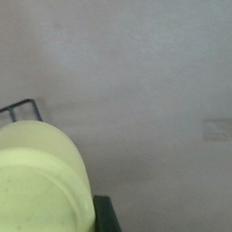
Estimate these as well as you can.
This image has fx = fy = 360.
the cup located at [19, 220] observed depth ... 13.1 cm
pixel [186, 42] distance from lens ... 38.6 cm
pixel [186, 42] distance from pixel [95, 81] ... 10.3 cm
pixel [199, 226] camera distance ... 39.5 cm
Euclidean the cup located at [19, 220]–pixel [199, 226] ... 29.8 cm
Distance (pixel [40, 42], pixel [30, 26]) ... 2.2 cm
